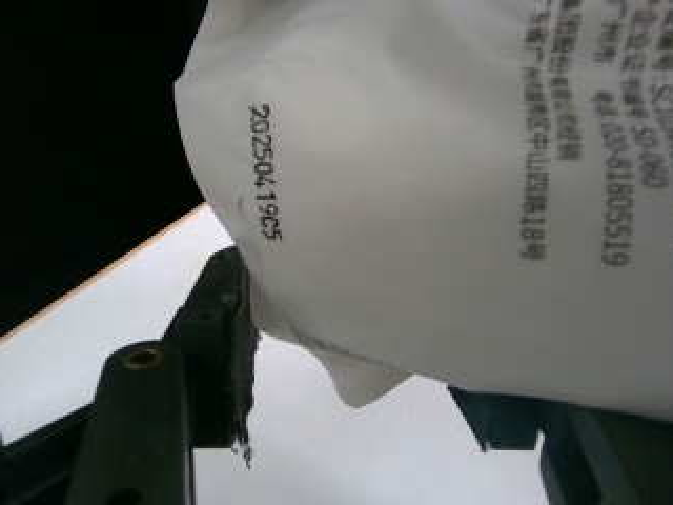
Q1. Estimate depth: the point at (419,480). Tell me briefly.
A1. The point at (419,480) sits about 0.189 meters away.

Q2. I'd like the distance from the camera to the point at (488,468). Tell me briefly.
A2. Depth: 0.188 meters.

Q3. Which one is less deep in the scene, the point at (72,154) or the point at (226,354)? Tell me briefly.
A3. The point at (226,354) is closer.

